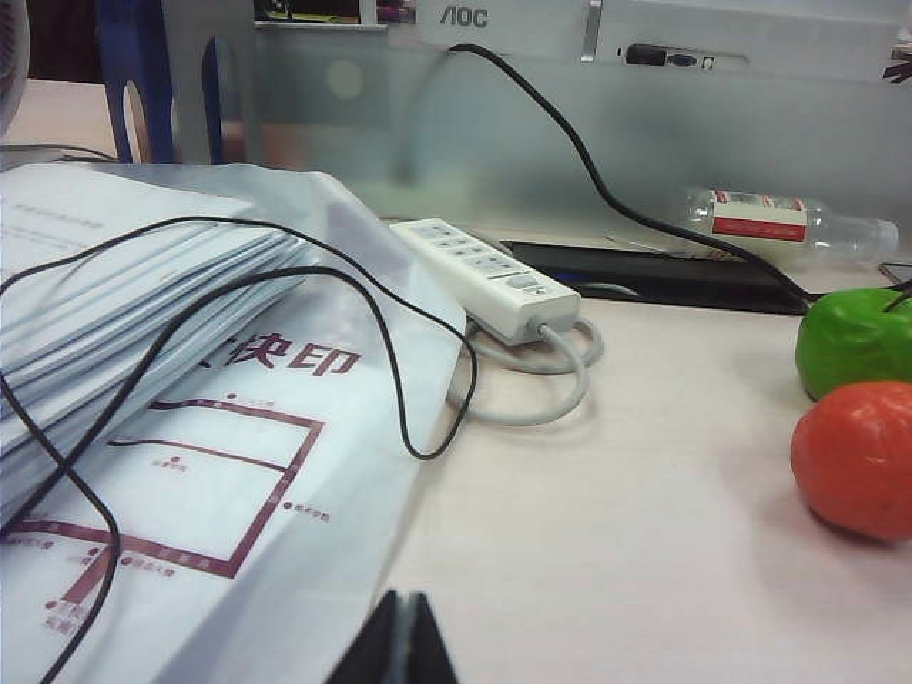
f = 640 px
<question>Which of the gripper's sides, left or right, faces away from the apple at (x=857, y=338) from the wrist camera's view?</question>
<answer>left</answer>
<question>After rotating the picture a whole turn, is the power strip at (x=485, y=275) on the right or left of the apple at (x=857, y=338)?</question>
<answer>left</answer>
